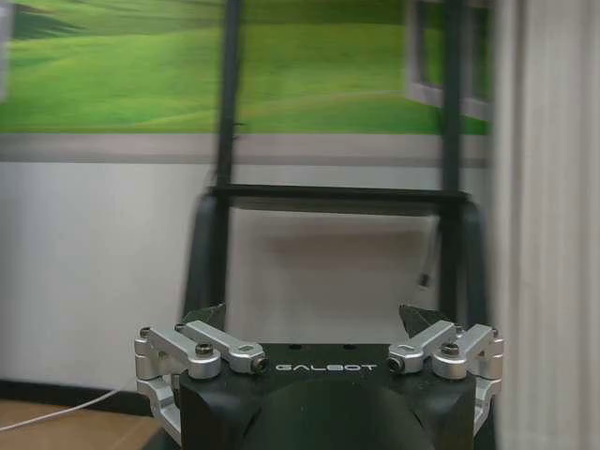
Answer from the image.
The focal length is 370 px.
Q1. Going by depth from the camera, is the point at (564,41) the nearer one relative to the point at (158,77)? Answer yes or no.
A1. Yes.

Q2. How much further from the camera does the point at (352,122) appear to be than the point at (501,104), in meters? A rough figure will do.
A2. 0.16 meters.

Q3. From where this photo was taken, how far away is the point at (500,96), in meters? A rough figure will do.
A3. 0.80 meters.

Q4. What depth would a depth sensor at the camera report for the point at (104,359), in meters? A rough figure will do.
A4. 1.02 meters.

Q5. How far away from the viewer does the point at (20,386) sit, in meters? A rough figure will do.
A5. 1.03 meters.

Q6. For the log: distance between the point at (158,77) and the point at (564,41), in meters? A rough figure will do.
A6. 1.00 meters.

